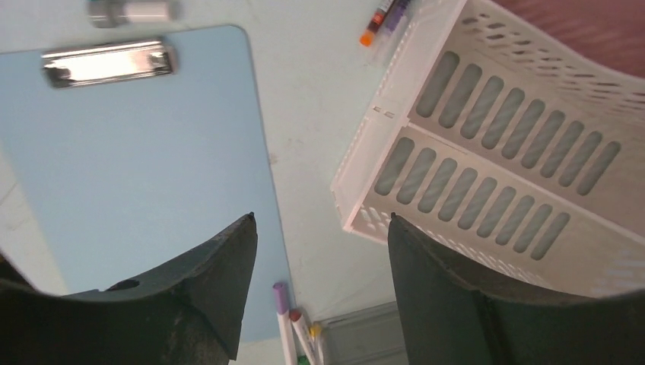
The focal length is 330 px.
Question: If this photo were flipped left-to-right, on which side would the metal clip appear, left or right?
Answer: right

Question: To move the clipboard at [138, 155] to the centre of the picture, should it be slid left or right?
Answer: right

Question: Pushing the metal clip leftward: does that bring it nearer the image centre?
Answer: no

